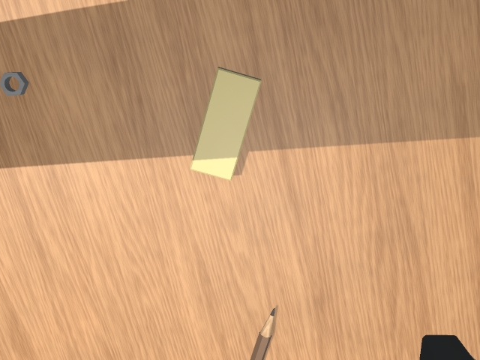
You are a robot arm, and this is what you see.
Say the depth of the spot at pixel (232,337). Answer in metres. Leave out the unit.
0.423
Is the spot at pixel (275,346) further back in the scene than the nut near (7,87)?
yes
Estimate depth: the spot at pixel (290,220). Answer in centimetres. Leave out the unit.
39.6
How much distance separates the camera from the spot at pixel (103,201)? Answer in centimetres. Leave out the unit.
38.9
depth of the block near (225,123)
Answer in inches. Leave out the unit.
14.1
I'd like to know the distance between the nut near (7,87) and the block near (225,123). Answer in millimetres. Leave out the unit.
160
